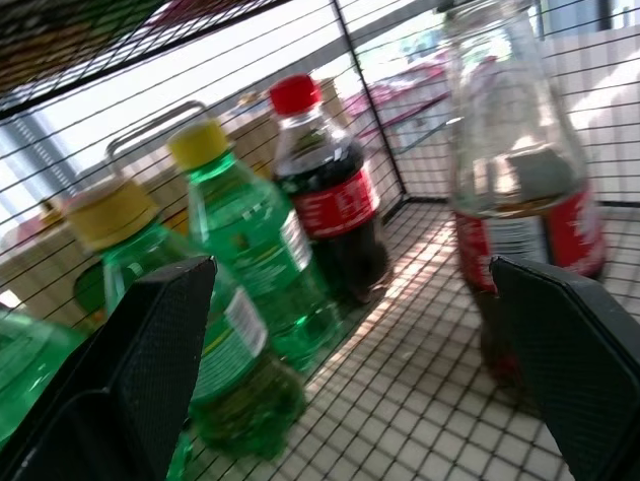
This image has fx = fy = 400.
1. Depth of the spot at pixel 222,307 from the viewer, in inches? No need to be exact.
The camera is 7 in from the spot at pixel 222,307.
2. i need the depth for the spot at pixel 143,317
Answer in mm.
About 67 mm from the camera.
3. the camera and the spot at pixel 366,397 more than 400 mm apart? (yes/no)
no
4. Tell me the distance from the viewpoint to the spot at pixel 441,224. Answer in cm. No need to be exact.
About 37 cm from the camera.
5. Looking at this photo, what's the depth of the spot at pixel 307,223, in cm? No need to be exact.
25 cm.
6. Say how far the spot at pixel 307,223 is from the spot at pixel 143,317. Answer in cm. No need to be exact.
They're about 18 cm apart.
